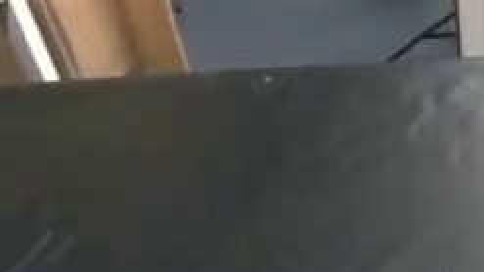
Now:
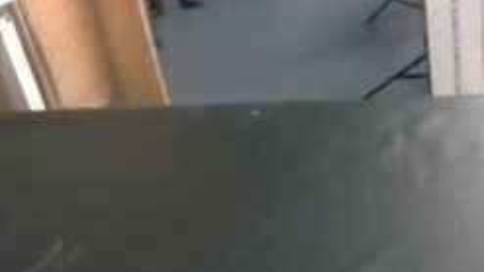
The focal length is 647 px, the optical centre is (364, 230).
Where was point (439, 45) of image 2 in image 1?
[470, 2]
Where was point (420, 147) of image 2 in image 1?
[452, 116]
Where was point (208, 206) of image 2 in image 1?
[213, 189]
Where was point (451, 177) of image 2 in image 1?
out of view
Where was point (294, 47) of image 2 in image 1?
[317, 9]
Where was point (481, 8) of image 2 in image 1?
out of view
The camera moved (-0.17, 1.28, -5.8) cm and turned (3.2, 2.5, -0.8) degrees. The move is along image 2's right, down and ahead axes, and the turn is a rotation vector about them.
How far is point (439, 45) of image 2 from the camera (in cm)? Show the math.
In image 1: (470, 2)
Lens distortion: small
Corrected for the turn = (470, 2) rotated by (-3.2, -2.5, 0.8) degrees = (442, 44)
Disparity in x = 442 - 439 = 3 px, too small to triangulate
Depth by eye: about 124.8 cm
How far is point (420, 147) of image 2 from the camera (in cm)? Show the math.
In image 1: (452, 116)
Lens distortion: small
Corrected for the turn = (452, 116) rotated by (-3.2, -2.5, 0.8) degrees = (424, 154)
Disparity in y = 154 - 147 = 7 px, too small to triangulate
Depth by eye: about 50.8 cm
